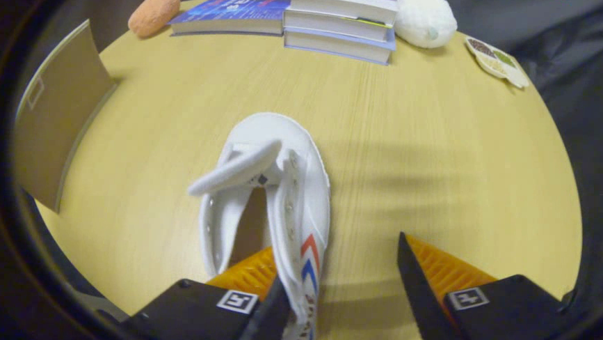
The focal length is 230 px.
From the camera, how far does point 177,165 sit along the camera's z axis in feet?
0.689

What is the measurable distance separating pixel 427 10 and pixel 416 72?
0.436ft

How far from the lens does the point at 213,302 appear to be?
0.238ft

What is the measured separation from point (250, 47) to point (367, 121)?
0.235 m

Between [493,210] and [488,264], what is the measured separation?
0.231 feet

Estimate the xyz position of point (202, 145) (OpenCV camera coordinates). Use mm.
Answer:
(-105, -26, 221)

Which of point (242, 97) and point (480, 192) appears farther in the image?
point (242, 97)

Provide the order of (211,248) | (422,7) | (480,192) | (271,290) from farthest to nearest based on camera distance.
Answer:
(422,7) > (480,192) > (211,248) > (271,290)

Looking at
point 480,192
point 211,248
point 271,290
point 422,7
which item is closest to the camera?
point 271,290

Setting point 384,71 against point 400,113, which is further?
point 384,71

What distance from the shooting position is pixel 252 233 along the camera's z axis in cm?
18.2

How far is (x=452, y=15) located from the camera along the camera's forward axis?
233 mm

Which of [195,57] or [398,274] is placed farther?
[195,57]

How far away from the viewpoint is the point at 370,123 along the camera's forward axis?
0.236 metres

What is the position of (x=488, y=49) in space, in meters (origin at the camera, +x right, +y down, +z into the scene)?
(0.415, -0.322, 0.321)

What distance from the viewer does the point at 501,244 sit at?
16.1 cm

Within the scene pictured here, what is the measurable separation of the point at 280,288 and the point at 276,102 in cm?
21.5

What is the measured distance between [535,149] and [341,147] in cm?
32.0

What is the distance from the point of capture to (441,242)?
17.1 cm

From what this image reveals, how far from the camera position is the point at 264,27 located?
1.008 feet

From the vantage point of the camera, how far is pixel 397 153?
0.710 feet

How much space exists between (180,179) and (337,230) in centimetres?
15.7

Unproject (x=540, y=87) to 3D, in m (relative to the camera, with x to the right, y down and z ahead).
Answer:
(0.796, -0.319, 0.396)
